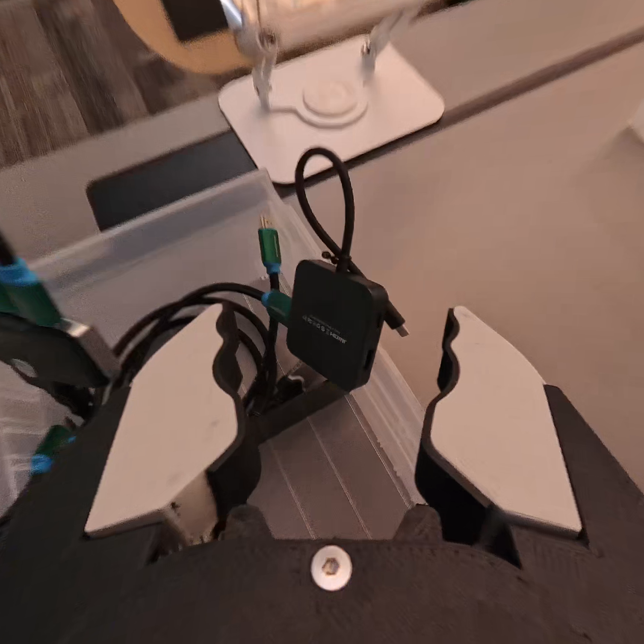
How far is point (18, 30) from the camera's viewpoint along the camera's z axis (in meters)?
1.740

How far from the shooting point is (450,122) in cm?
38.6

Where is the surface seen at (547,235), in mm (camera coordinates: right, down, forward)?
(220, -83, 322)

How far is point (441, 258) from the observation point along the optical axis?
319 mm

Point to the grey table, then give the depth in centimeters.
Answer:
(509, 228), 32.7 centimeters

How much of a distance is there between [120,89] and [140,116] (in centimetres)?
19.8

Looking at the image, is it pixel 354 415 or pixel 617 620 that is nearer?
pixel 617 620

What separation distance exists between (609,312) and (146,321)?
0.392m

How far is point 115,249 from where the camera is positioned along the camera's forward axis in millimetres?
229

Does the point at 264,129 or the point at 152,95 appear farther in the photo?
the point at 152,95

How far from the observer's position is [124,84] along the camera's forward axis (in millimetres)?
1549

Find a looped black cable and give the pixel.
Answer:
(325, 202)

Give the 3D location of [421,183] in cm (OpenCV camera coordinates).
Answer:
(10.5, -14.3, 35.4)

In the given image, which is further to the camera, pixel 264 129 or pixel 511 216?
pixel 264 129

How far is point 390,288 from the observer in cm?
31.1

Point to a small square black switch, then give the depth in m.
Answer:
(333, 331), 0.188 m

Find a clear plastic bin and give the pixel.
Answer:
(180, 228)

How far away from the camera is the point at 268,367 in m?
0.259

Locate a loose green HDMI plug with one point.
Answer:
(268, 242)

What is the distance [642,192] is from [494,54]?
9.66 inches

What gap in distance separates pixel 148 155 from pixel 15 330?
10.93 inches

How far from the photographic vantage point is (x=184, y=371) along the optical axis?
0.094 meters
